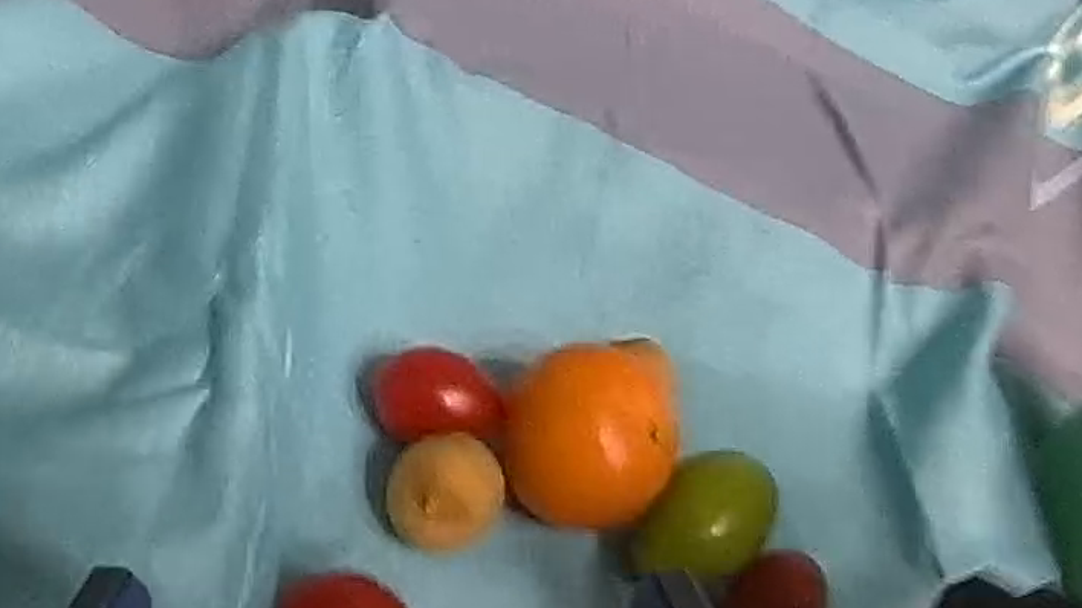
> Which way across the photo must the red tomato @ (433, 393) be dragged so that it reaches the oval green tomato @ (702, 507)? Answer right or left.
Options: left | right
right
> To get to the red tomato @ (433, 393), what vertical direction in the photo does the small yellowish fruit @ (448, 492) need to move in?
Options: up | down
up
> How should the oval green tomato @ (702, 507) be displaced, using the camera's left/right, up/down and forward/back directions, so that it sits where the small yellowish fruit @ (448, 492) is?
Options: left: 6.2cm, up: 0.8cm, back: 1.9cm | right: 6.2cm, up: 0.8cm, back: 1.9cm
left: 6.2cm, up: 0.8cm, back: 1.9cm
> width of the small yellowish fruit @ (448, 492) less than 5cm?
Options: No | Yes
Yes
